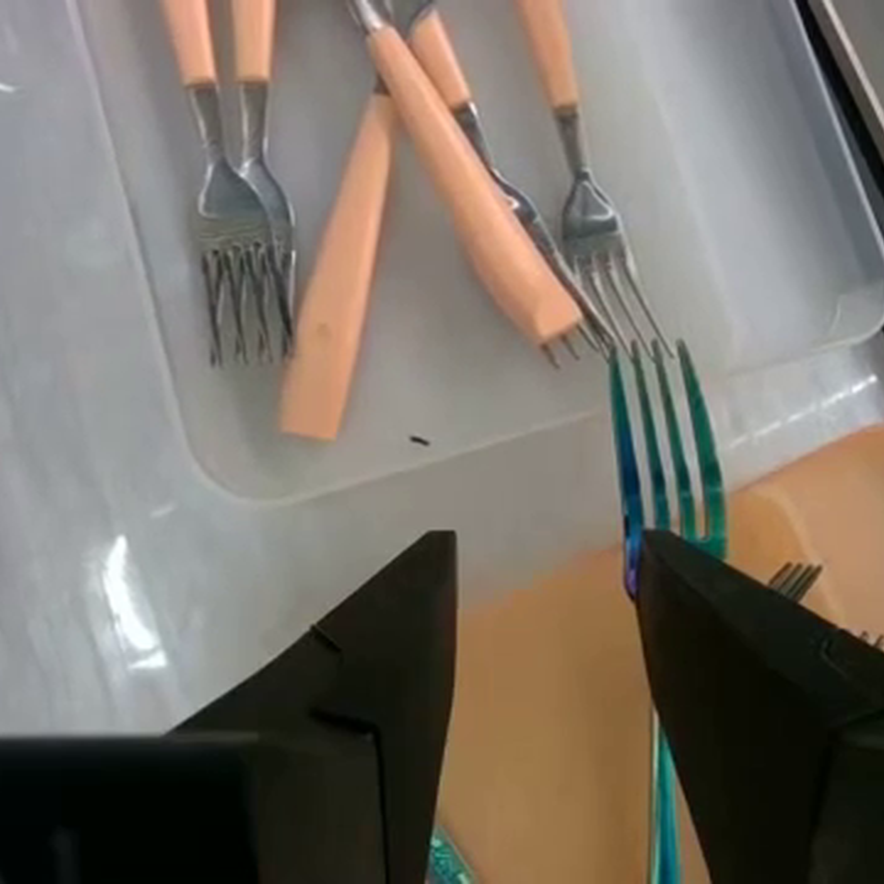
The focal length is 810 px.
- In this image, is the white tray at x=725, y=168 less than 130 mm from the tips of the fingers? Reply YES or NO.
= NO
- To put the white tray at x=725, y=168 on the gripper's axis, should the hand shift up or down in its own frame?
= up
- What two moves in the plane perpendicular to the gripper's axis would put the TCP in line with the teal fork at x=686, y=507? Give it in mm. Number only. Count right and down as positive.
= 36, 26
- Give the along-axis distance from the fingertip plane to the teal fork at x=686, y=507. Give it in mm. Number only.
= 78
